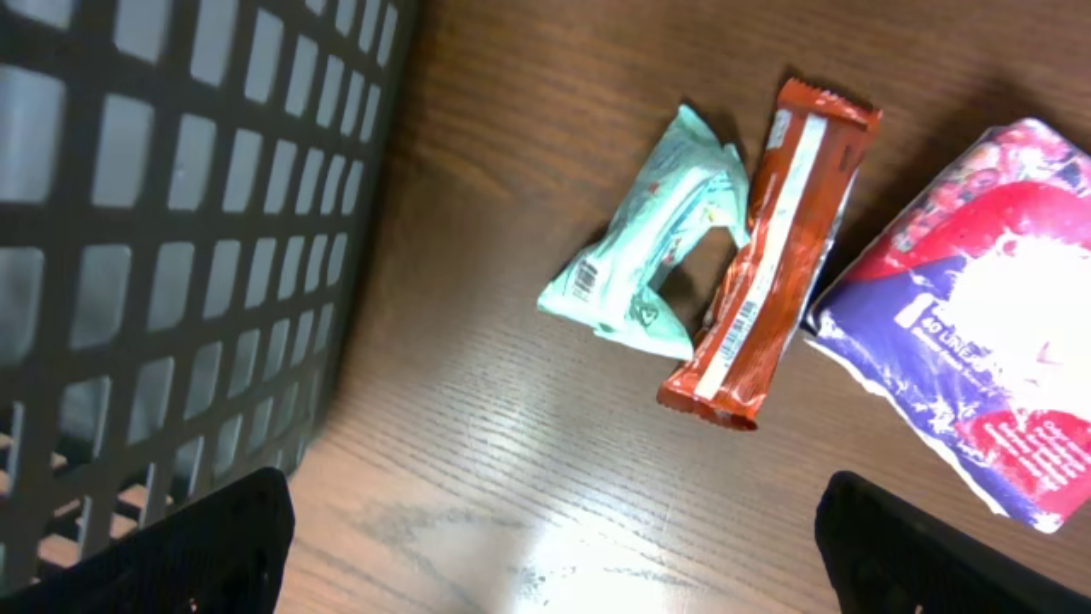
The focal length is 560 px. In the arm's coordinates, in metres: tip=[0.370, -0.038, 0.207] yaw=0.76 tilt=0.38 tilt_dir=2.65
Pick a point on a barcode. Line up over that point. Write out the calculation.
Barcode: at (585, 272)
Spot straight below the gripper: (595, 337)
Gap right in the picture ~ -0.005 m
Gap up in the picture ~ 0.034 m
Picture right, in the arm's axes = (cos(yaw), sin(yaw)) = (cos(0.76), sin(0.76)) = (0.725, 0.689)
Picture up, in the arm's axes = (-sin(yaw), cos(yaw)) = (-0.689, 0.725)
Move = gap right * picture right + gap up * picture up = -0.005 * (0.725, 0.689) + 0.034 * (-0.689, 0.725) = (-0.027, 0.021) m
Goal = tip + move = (0.370, -0.038) + (-0.027, 0.021) = (0.343, -0.017) m
Distance to move = sqrt((-0.027)**2 + 0.021**2) = 0.034 m
Lined up to begin with (within 0.02 m)? 0.034 >= 0.02, so no
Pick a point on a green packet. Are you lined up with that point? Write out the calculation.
Green packet: at (687, 195)
Spot straight below the gripper: (595, 337)
Gap right in the picture ~ 0.041 m
Gap up in the picture ~ 0.070 m
Picture right, in the arm's axes = (cos(yaw), sin(yaw)) = (cos(0.76), sin(0.76)) = (0.725, 0.689)
Picture up, in the arm's axes = (-sin(yaw), cos(yaw)) = (-0.689, 0.725)
Move = gap right * picture right + gap up * picture up = 0.041 * (0.725, 0.689) + 0.070 * (-0.689, 0.725) = (-0.019, 0.079) m
Goal = tip + move = (0.370, -0.038) + (-0.019, 0.079) = (0.351, 0.041) m
Distance to move = sqrt((-0.019)**2 + 0.079**2) = 0.081 m
Lined up (within 0.02 m)? 0.081 >= 0.02, so no
